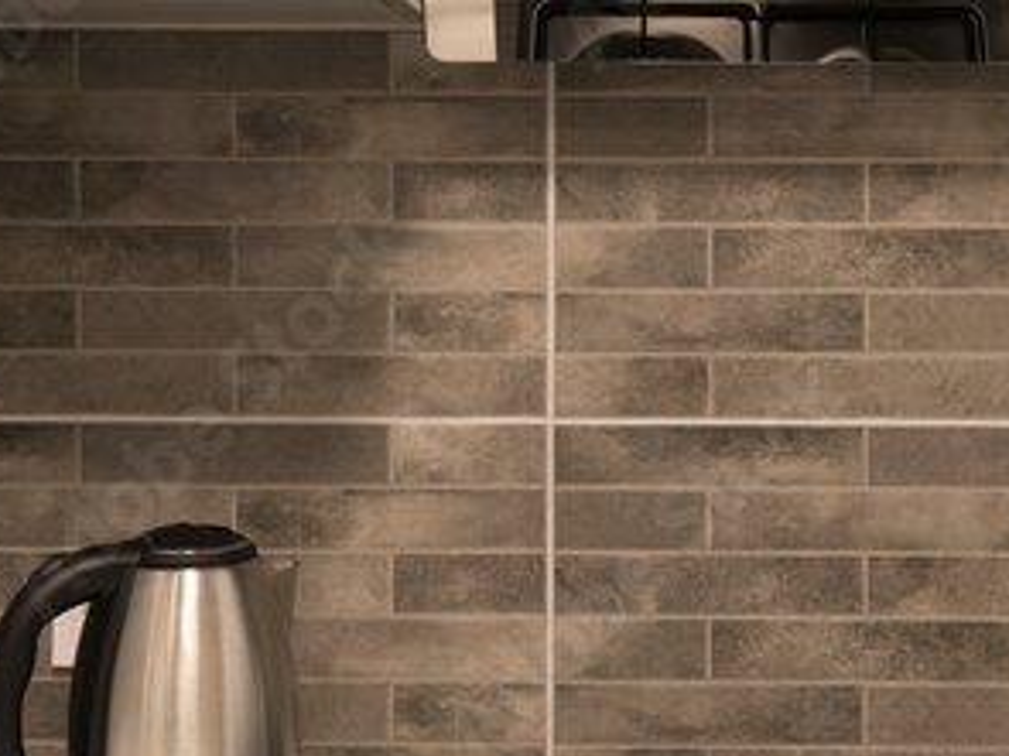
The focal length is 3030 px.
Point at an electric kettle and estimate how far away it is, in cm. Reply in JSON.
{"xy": [162, 723], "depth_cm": 187.8}
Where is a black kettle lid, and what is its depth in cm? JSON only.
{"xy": [196, 545], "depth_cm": 189.8}
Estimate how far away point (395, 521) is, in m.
2.135
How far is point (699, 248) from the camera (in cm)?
211.6
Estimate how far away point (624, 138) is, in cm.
210.6
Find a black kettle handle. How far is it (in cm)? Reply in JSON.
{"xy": [15, 682], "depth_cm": 186.7}
